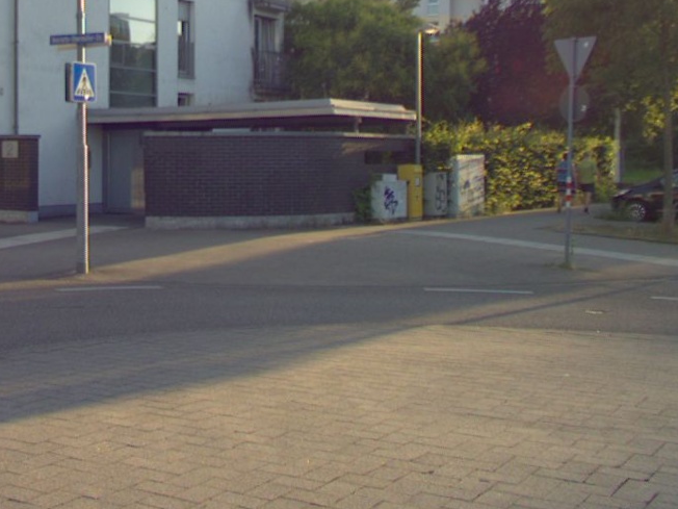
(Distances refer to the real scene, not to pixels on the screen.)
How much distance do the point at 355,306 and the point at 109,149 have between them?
1501 centimetres

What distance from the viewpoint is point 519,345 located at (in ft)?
34.4

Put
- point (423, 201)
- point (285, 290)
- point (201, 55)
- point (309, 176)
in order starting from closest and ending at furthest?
point (285, 290) → point (309, 176) → point (423, 201) → point (201, 55)

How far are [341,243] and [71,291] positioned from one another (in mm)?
6952

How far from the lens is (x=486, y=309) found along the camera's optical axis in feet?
44.3

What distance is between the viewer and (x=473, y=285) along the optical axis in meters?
16.4

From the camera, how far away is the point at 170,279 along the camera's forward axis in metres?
15.8

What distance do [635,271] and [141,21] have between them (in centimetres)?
1550

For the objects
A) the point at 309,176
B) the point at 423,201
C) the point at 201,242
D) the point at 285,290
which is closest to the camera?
the point at 285,290

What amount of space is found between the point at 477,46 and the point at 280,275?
22.1 m

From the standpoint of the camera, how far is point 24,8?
2410cm

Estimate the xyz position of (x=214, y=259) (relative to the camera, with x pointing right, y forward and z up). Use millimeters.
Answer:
(-2115, 17768, -105)

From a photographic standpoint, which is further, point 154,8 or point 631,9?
point 154,8

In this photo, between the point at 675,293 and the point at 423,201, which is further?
the point at 423,201

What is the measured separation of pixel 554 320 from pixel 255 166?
33.5 feet

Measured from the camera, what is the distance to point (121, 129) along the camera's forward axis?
1054 inches

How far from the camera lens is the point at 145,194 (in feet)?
86.9

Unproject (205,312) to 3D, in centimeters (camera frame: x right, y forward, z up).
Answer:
(-156, 1222, -67)

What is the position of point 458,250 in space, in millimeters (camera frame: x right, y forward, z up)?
(2031, 19724, 109)

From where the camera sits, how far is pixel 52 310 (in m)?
11.9

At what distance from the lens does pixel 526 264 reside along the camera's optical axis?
18.6 metres

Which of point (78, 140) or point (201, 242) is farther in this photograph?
point (78, 140)

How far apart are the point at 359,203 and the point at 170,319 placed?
12668mm
